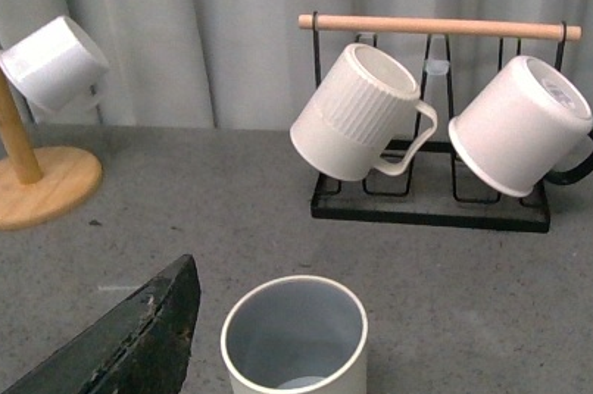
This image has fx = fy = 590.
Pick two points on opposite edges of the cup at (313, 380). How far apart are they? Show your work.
Real size ≈ 7.4 cm
Endpoints: (230, 380), (365, 380)
Size in the image = 365 − 230 = 135 px
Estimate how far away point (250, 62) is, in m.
0.669
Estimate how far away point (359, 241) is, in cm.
53.3
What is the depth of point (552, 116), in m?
0.454
